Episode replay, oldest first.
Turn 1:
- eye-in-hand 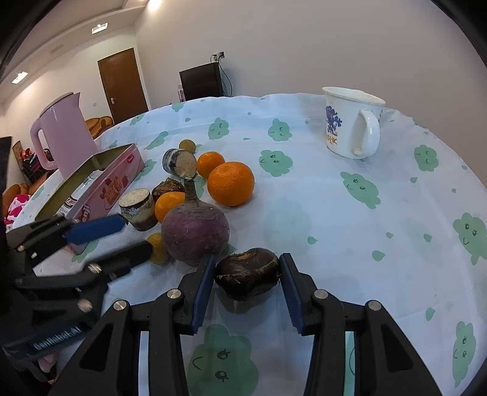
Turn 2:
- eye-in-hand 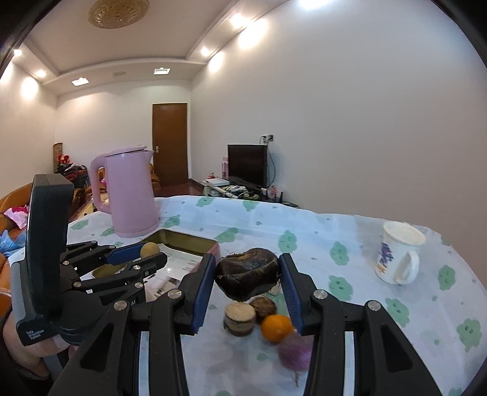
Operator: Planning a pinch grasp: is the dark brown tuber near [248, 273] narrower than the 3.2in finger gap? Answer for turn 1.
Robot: Yep
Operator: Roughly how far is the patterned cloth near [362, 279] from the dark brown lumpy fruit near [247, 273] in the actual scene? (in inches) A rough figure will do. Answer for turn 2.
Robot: 12in
